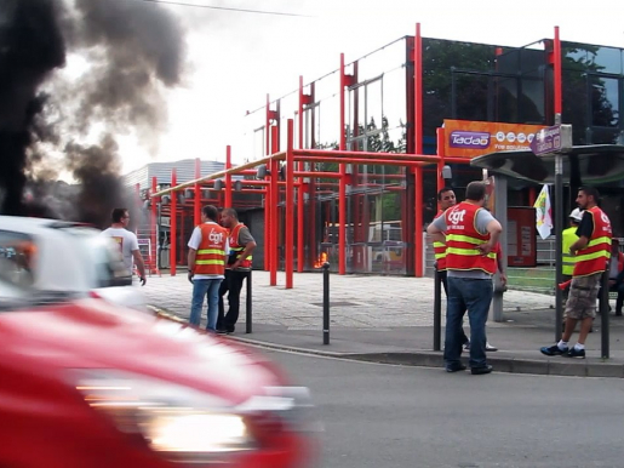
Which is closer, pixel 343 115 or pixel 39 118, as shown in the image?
pixel 39 118

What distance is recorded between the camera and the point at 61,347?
254 cm

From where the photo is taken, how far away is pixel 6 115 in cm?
2089

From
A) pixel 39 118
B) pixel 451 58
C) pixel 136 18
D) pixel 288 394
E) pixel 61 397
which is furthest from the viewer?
pixel 451 58

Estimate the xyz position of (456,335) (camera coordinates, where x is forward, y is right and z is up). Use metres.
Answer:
(8.44, 1.47, -1.03)

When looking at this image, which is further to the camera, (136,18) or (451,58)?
(451,58)

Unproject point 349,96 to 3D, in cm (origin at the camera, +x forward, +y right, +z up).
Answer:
(2809, 128, 467)

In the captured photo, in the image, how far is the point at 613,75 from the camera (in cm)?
2724

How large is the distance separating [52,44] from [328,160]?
7.19 metres

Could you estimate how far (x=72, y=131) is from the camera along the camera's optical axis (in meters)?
21.7

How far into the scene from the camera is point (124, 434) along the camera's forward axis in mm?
2330

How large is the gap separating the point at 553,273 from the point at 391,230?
10.0 metres

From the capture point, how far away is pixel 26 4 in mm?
19392

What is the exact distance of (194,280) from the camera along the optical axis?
10.8 metres

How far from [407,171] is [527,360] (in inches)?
667

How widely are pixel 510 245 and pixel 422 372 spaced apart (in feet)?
20.3

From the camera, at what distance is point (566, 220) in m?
16.3

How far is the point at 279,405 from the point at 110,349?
606 millimetres

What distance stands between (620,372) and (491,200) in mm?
5063

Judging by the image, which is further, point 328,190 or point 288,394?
point 328,190

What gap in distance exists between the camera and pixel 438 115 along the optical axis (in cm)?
2511

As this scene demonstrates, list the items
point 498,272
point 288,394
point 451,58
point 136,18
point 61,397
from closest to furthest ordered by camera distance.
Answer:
point 61,397 < point 288,394 < point 498,272 < point 136,18 < point 451,58

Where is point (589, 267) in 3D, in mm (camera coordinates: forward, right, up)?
(8834, 2976, -357)
